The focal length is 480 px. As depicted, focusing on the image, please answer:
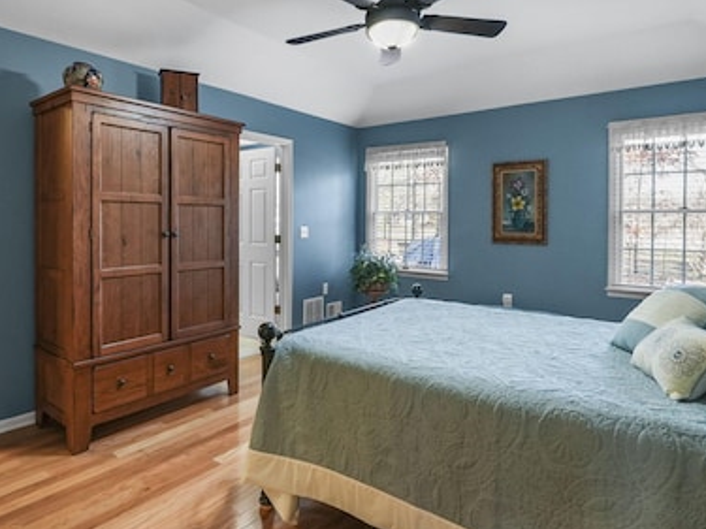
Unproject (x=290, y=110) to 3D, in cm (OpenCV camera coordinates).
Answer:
(-65, -158, 470)

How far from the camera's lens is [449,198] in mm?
5255

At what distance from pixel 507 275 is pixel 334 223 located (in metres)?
1.86

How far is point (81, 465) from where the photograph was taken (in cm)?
248

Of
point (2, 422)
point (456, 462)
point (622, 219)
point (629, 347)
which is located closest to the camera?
point (456, 462)

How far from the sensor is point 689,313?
2.20m

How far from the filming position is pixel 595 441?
157 centimetres

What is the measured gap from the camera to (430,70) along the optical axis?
15.3 feet

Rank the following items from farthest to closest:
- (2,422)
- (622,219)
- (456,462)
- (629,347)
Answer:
(622,219)
(2,422)
(629,347)
(456,462)

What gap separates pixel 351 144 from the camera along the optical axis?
5.67 metres

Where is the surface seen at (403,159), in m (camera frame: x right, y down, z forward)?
(0.53, -1.22, 5.47)

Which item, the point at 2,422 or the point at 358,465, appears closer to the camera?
the point at 358,465

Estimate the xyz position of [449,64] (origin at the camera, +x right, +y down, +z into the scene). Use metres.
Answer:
(0.87, -1.90, 4.54)

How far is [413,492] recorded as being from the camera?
1.86 meters

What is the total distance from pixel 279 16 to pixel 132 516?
10.4 ft

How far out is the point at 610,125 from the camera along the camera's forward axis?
14.6 feet

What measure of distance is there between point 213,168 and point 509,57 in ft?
9.28

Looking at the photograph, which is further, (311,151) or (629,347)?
(311,151)

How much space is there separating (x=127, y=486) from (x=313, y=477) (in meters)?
1.00

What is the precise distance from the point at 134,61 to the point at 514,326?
3.05 metres

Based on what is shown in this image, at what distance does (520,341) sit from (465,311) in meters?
0.65

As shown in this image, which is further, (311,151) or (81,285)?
(311,151)

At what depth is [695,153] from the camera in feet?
14.1
